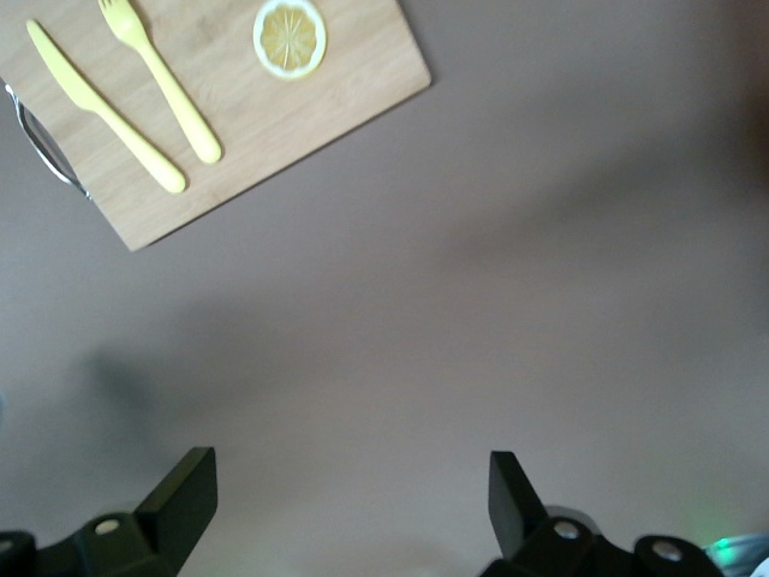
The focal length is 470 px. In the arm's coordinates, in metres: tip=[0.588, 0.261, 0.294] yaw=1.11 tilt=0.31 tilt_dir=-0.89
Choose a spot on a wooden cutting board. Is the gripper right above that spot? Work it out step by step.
Wooden cutting board: at (268, 120)
Going straight down, the gripper lands at: (413, 232)
Error right in the image ≈ -0.125 m
Error up in the image ≈ 0.100 m
Image right, in the arm's axes = (cos(yaw), sin(yaw)) = (cos(1.11), sin(1.11)) = (0.445, 0.896)
Image up, in the arm's axes = (-sin(yaw), cos(yaw)) = (-0.896, 0.445)
Move = error right * image right + error up * image up = -0.125 * (0.445, 0.896) + 0.100 * (-0.896, 0.445) = (-0.145, -0.068) m
Goal = tip + move = (0.588, 0.261) + (-0.145, -0.068) = (0.443, 0.193) m
Length of the move = sqrt((-0.145)^2 + (-0.068)^2) = 0.160 m
Lined up (within 0.02 m)? 0.160 >= 0.02, so no
